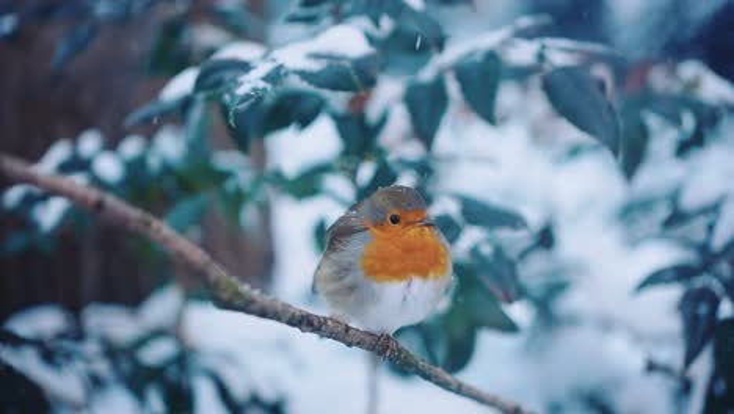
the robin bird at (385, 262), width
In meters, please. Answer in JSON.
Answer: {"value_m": 0.077}
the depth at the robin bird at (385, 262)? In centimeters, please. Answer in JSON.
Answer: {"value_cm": 64.9}
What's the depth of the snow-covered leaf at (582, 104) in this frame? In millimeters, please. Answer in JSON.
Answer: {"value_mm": 675}
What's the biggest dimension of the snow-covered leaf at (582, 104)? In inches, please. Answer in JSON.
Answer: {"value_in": 2.6}
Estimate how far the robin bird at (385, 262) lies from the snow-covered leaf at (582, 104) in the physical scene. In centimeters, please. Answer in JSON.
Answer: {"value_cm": 15.8}
